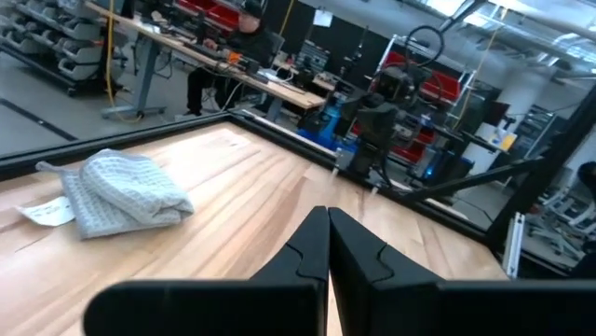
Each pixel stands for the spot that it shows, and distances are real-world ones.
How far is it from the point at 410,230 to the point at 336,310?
34.9 centimetres

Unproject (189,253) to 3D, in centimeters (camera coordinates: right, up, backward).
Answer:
(-11.9, -8.8, -32.1)

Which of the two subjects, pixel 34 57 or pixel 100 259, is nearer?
pixel 100 259

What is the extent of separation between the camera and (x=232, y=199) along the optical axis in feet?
1.483

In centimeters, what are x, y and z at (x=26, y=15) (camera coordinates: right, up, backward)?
(-228.1, 129.2, -249.2)

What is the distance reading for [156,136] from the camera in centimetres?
52.9

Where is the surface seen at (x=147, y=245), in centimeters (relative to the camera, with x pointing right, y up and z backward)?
(-15.6, -7.6, -30.6)

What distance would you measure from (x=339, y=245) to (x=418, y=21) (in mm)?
5137

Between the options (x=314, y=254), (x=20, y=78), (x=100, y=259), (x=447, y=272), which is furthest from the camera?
(x=20, y=78)

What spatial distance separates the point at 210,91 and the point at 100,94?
40.71 inches

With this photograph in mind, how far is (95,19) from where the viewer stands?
97.04 inches

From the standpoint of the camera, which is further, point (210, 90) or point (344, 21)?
point (344, 21)

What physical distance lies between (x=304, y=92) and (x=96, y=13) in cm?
182.7

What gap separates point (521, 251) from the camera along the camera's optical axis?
713mm

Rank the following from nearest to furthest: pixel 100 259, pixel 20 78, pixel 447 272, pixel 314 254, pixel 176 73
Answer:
pixel 314 254 < pixel 100 259 < pixel 447 272 < pixel 20 78 < pixel 176 73

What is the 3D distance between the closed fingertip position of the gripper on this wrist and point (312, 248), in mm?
37

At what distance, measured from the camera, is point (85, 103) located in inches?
100.24

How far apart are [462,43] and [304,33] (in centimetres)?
240.6

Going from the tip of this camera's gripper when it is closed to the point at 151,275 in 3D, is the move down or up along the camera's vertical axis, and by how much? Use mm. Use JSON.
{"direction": "down", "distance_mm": 78}

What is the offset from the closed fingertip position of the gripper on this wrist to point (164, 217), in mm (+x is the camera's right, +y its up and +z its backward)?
(-153, -29, -205)

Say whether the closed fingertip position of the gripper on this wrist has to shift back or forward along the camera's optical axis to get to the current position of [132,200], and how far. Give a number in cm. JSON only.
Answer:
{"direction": "forward", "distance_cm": 17.6}

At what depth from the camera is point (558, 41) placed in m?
4.202

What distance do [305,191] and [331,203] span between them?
0.176 ft

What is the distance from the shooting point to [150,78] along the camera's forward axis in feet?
9.162

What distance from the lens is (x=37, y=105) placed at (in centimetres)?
219.7

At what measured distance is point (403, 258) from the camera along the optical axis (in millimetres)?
68

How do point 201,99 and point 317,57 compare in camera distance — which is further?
point 317,57
